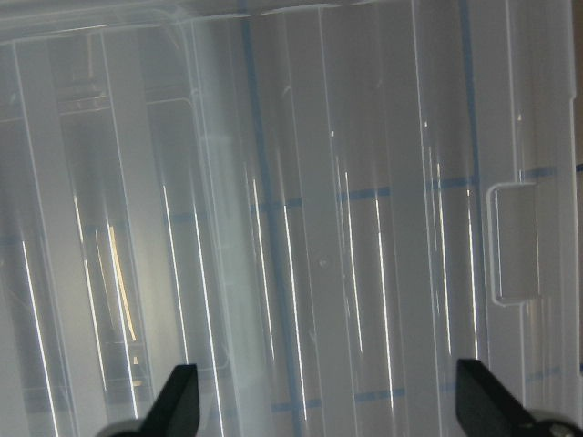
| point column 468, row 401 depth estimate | 13.5 cm |
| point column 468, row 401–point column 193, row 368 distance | 9.1 cm |
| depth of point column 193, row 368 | 14.4 cm |
